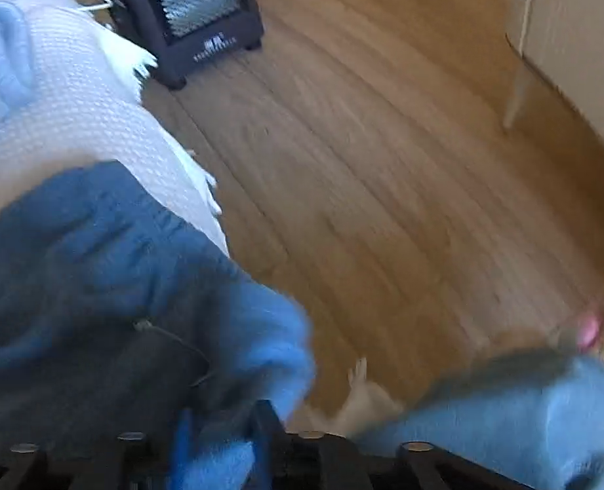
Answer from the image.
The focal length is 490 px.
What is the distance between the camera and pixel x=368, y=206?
Around 28.8 inches.
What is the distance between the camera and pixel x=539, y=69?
Around 23.7 inches.
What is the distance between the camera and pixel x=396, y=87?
Around 34.8 inches.
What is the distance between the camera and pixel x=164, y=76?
Around 35.7 inches.
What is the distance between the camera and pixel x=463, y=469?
Around 3.1 inches.
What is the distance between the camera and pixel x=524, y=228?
Around 26.9 inches.
